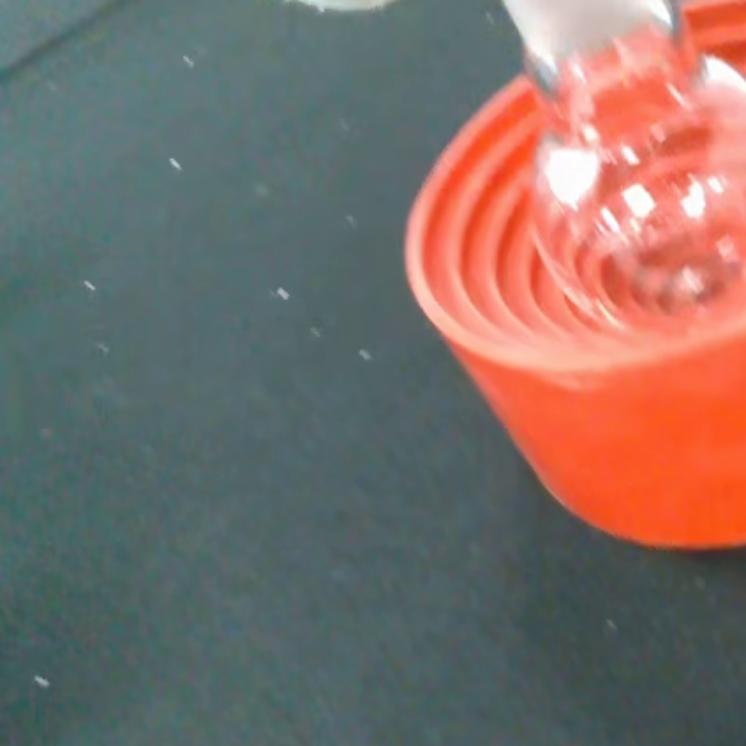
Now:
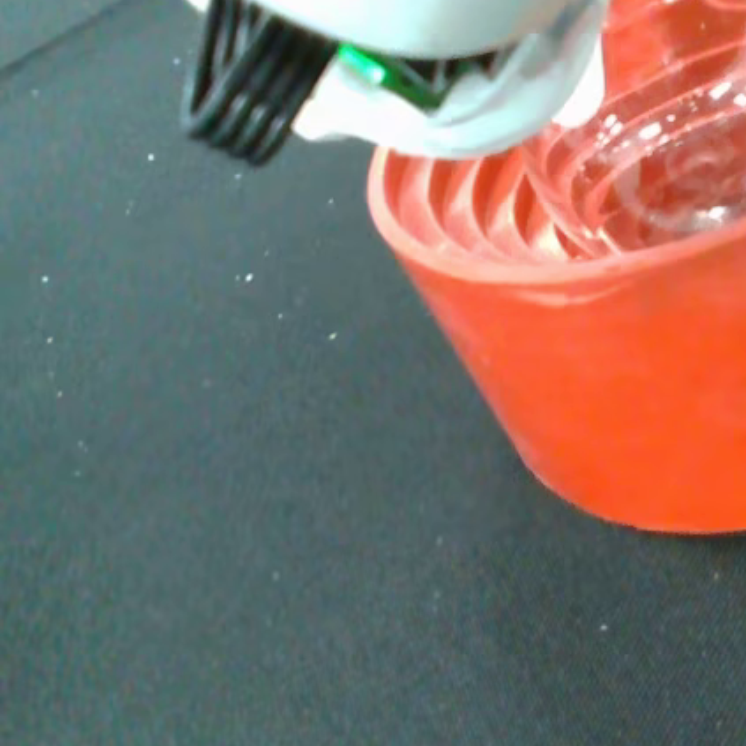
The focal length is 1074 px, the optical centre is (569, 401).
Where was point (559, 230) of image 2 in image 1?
[566, 294]
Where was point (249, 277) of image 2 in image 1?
[283, 293]
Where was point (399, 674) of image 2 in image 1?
[447, 660]
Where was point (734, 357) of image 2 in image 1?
[712, 429]
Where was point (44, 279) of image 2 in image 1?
[89, 286]
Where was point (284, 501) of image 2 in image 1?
[336, 508]
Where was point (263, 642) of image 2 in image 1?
[331, 632]
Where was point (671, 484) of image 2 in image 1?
[663, 513]
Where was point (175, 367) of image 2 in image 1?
[225, 379]
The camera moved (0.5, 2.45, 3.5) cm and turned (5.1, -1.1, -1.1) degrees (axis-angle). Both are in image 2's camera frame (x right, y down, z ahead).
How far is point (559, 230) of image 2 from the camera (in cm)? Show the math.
In image 1: (566, 294)
Lens distortion: small
Without the rotation = (566, 294) rotated by (-5.1, 1.1, 1.1) degrees = (588, 390)
Shift in y = 390 − 230 = 160 px
Pixels from centre = 390 − 401 = -11 px
Depth = (focal length × move down − pixels from centre × move ahead) ÷ shift = (1074 × 2.45 − (-11) × 3.5) ÷ 160 = (2631.3 − (-38.5)) ÷ 160 = 2669.8 ÷ 160 = 16.7 cm
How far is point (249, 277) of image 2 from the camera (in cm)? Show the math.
In image 1: (283, 293)
Lens distortion: small
Without the rotation = (283, 293) rotated by (-5.1, 1.1, 1.1) degrees = (308, 384)
Shift in y = 384 − 277 = 107 px
Pixels from centre = 384 − 401 = -17 px
Depth = (focal length × move down − pixels from centre × move ahead) ÷ shift = (1074 × 2.45 − (-17) × 3.5) ÷ 107 = (2631.3 − (-59.5)) ÷ 107 = 2690.8 ÷ 107 = 25.1 cm
